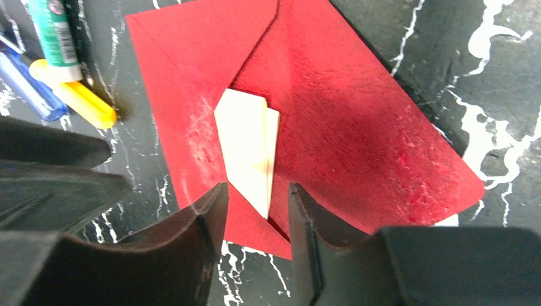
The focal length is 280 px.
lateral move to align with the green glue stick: Left by 14 cm
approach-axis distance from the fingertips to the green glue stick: 11 cm
